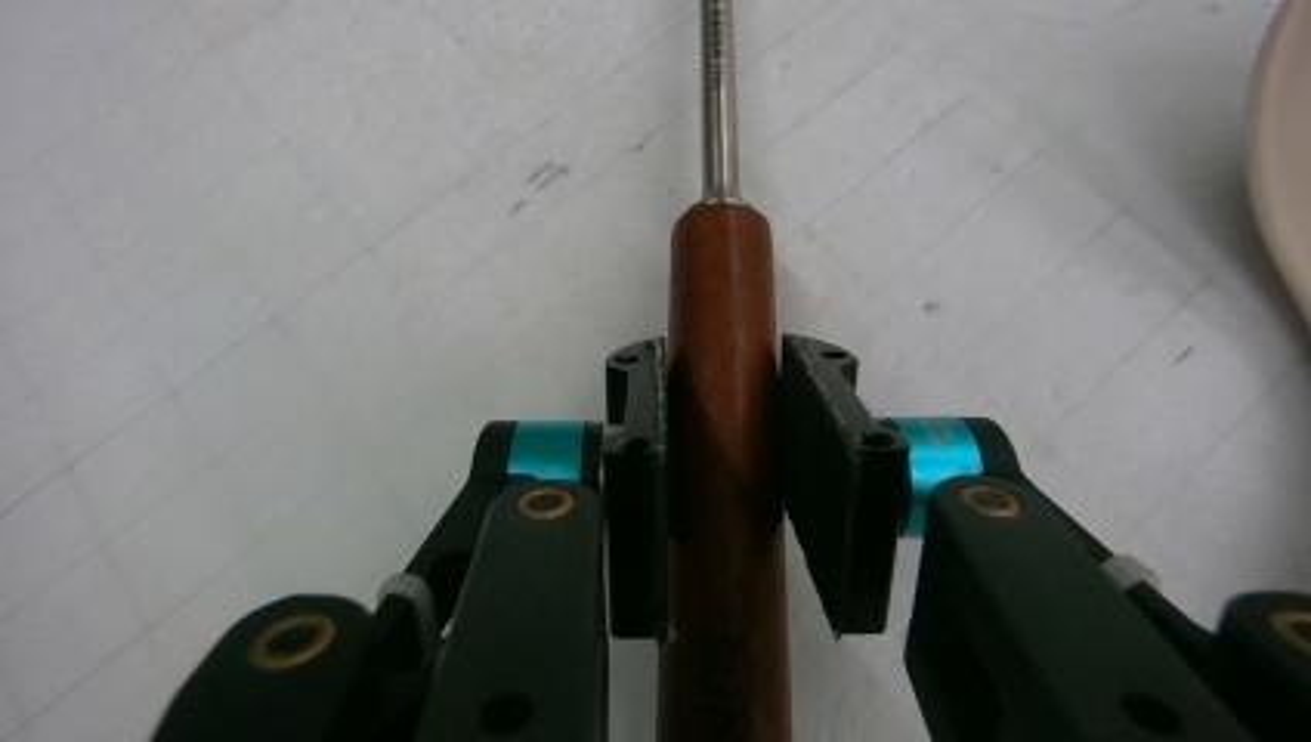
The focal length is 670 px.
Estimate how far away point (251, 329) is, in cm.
14.0
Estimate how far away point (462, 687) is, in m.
0.045
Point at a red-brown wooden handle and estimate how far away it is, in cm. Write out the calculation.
Position in the image: (718, 465)
Endpoints: (669, 370), (774, 370)
Size in pixels = 774 − 669 = 105 px
Physical size ≈ 1.4 cm
Depth = focal length × physical size / size in pixels = 670 × 1.4 / 105 = 8.9 cm
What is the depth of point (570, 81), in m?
0.155
